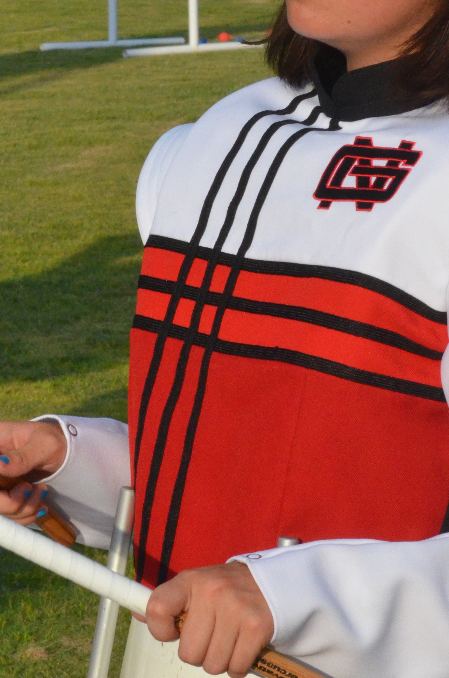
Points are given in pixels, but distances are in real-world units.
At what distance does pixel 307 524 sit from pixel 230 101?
1.67 ft

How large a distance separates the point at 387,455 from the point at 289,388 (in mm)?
112

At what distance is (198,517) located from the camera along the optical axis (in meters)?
1.80

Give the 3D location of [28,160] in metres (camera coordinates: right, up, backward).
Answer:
(-1.02, 0.93, -9.75)

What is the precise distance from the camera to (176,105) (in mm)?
11101

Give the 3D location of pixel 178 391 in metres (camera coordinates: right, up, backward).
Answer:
(-0.05, -0.05, -1.85)

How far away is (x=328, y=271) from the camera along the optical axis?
5.64 feet

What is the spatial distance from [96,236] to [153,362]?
638 cm

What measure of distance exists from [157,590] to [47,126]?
923cm

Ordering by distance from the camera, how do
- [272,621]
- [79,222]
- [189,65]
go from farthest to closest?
[189,65], [79,222], [272,621]

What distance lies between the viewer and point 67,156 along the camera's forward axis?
9846 millimetres

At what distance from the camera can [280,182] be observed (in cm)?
181

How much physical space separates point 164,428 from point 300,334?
0.66ft

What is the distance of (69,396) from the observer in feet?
20.0

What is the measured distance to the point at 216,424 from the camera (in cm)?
179

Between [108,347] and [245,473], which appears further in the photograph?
[108,347]

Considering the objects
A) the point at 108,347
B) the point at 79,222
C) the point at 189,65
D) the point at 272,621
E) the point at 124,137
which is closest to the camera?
the point at 272,621

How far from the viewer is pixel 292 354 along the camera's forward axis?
174cm

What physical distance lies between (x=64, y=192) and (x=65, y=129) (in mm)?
1559

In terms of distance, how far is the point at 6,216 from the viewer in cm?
861

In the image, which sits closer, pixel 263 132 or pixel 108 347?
pixel 263 132

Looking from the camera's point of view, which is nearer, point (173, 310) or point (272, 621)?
point (272, 621)

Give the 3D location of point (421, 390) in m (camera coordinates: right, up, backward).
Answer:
(0.18, -0.05, -1.69)
